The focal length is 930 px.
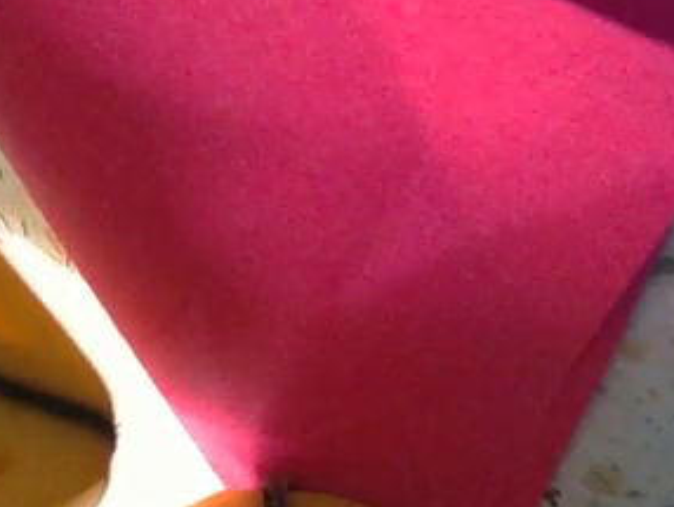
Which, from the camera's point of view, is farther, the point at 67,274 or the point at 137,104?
the point at 67,274

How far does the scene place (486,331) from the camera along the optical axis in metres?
0.07

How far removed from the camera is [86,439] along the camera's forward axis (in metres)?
0.07

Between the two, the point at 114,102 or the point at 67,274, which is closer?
the point at 114,102

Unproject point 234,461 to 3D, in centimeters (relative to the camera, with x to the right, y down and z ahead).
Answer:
(-1.0, 2.0, 9.2)

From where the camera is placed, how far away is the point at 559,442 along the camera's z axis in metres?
0.07

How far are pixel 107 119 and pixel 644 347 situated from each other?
0.154 ft

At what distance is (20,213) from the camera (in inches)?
3.92

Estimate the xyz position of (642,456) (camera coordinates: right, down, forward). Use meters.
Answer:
(0.023, 0.015, 0.073)

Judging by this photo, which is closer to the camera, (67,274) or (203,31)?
(203,31)

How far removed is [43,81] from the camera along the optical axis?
79mm

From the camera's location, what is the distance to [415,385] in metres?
0.08

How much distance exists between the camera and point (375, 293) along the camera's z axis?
0.247 ft

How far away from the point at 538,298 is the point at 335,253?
0.02 meters

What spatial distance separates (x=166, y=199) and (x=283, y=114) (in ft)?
0.05

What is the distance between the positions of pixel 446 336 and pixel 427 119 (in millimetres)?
18

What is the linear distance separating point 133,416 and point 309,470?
0.03 metres

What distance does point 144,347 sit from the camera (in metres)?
0.09

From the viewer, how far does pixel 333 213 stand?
0.07 m

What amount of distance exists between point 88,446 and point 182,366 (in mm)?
19

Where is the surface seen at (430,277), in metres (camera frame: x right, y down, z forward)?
(0.007, 0.002, 0.072)
